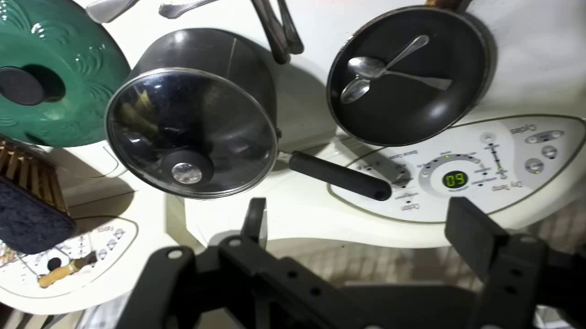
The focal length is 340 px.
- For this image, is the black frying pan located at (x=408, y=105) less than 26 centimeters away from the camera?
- No.
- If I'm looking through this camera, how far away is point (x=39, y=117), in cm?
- ~46.3 centimeters.
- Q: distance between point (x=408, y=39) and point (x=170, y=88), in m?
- ~0.294 meters.
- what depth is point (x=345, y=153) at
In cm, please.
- ~53.4 centimeters.
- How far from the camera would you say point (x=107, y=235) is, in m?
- ~0.601 meters.
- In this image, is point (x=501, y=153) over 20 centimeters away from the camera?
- Yes.
